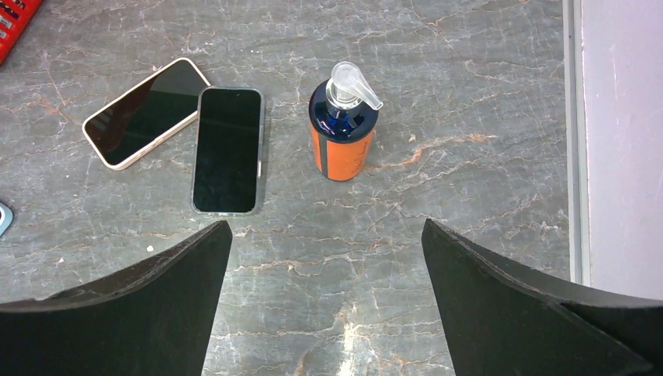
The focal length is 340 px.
Tell me the sideways distance I'd have to cover to line up with the orange pump bottle @ (342, 134).
Answer: Right 1.2 cm
Report the distance the pink case @ (147, 113) lies ahead of the fingertips along the gripper's heading.
Answer: 24.2 cm
Quick one: is the pink case @ (147, 113) leftward of the tool tip? (yes/no)
Answer: Yes
Would the orange pump bottle @ (342, 134) remain out ahead of the end effector after it moves 9 cm forward? (yes/no)
Answer: Yes
